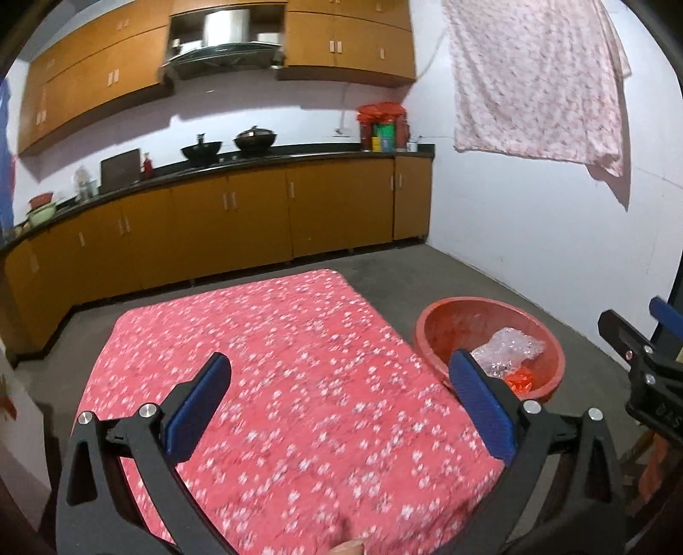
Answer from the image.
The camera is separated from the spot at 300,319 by 41cm.
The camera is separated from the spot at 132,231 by 124cm.
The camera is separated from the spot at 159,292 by 150cm.
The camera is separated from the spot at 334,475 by 19cm.
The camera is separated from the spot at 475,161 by 142cm.
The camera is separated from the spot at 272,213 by 158cm.
